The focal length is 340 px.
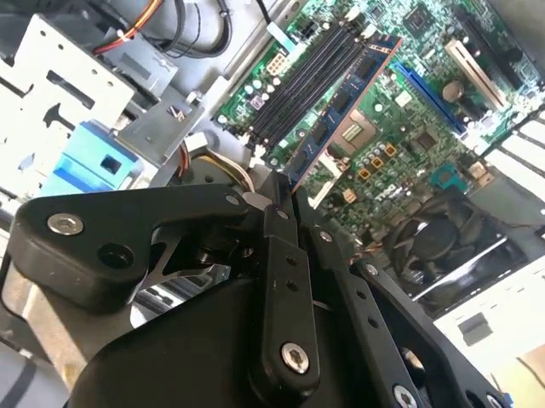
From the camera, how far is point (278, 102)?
13.22 inches

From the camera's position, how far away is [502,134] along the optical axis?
354mm

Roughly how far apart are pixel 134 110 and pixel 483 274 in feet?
0.986

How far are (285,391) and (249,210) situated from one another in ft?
0.223

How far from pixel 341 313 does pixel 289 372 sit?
2.9 cm

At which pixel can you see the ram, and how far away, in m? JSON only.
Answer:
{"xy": [345, 97], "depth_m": 0.143}

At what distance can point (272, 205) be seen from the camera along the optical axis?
121 mm

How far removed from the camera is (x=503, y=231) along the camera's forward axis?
25.4 centimetres

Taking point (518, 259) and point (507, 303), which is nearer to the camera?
point (518, 259)

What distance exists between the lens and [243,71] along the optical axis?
1.104ft

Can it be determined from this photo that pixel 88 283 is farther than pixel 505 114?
No

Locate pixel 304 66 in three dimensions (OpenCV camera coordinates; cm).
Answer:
(3.1, -13.0, 31.9)

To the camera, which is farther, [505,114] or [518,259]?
[505,114]

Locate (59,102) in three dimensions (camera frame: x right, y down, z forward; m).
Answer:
(-0.129, -0.061, 0.202)

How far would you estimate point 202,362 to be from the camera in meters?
0.061

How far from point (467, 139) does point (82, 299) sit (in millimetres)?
391

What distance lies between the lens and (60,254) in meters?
0.063

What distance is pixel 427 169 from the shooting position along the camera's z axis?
0.376 meters
